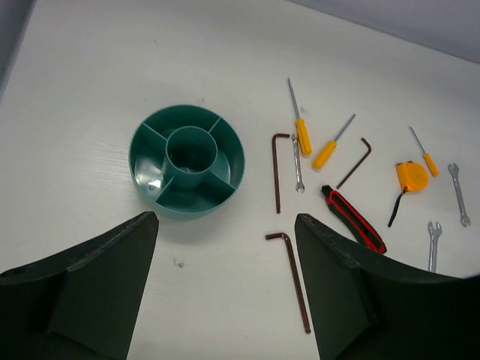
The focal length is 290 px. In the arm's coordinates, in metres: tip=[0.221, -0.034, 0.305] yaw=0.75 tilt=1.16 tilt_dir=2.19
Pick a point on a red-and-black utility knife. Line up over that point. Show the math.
Red-and-black utility knife: at (362, 230)
Where the gripper would land: (174, 246)
Gap right in the picture ≈ 0.314 m
Gap up in the picture ≈ 0.032 m
Picture right, in the arm's axes = (cos(yaw), sin(yaw)) = (cos(0.75), sin(0.75)) = (0.732, 0.682)
Picture up, in the arm's axes = (-sin(yaw), cos(yaw)) = (-0.682, 0.732)
Move = gap right * picture right + gap up * picture up = 0.314 * (0.732, 0.682) + 0.032 * (-0.682, 0.732) = (0.208, 0.238) m
Target = tip + move = (0.221, -0.034) + (0.208, 0.238) = (0.429, 0.204) m
Length of the move = sqrt(0.208^2 + 0.238^2) = 0.316 m
Lined up to begin with (within 0.02 m)? 0.316 >= 0.02, so no
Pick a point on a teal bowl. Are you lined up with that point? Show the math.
Teal bowl: at (187, 154)
Where the gripper would land: (174, 246)
Gap right in the picture ≈ 0.007 m
Gap up in the picture ≈ 0.128 m
Picture right, in the arm's axes = (cos(yaw), sin(yaw)) = (cos(0.75), sin(0.75)) = (0.732, 0.682)
Picture up, in the arm's axes = (-sin(yaw), cos(yaw)) = (-0.682, 0.732)
Move = gap right * picture right + gap up * picture up = 0.007 * (0.732, 0.682) + 0.128 * (-0.682, 0.732) = (-0.082, 0.098) m
Target = tip + move = (0.221, -0.034) + (-0.082, 0.098) = (0.139, 0.064) m
Length of the move = sqrt((-0.082)^2 + 0.098^2) = 0.128 m
Lined up (within 0.02 m)? 0.128 >= 0.02, so no
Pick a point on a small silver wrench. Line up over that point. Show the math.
Small silver wrench: at (301, 187)
Where the gripper would land: (174, 246)
Gap right in the picture ≈ 0.210 m
Gap up in the picture ≈ 0.105 m
Picture right, in the arm's axes = (cos(yaw), sin(yaw)) = (cos(0.75), sin(0.75)) = (0.732, 0.682)
Picture up, in the arm's axes = (-sin(yaw), cos(yaw)) = (-0.682, 0.732)
Move = gap right * picture right + gap up * picture up = 0.210 * (0.732, 0.682) + 0.105 * (-0.682, 0.732) = (0.082, 0.220) m
Target = tip + move = (0.221, -0.034) + (0.082, 0.220) = (0.303, 0.186) m
Length of the move = sqrt(0.082^2 + 0.220^2) = 0.235 m
Lined up to begin with (within 0.02 m)? 0.235 >= 0.02, so no
